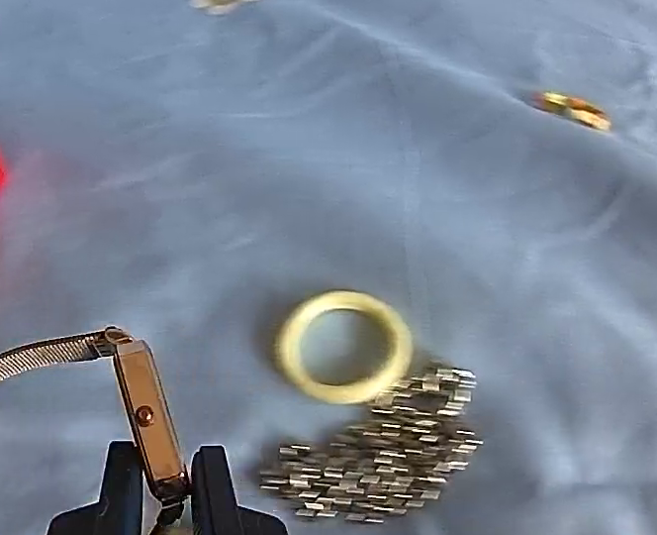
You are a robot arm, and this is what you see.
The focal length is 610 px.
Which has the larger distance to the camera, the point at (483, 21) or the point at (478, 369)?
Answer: the point at (483, 21)
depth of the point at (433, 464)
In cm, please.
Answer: 16.4 centimeters
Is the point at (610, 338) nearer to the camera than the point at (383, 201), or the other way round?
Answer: the point at (610, 338)
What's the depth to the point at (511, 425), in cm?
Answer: 16.8 centimeters
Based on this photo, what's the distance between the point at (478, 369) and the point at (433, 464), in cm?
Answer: 3.2 centimeters
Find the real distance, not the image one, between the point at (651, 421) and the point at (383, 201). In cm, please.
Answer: 11.7 centimeters
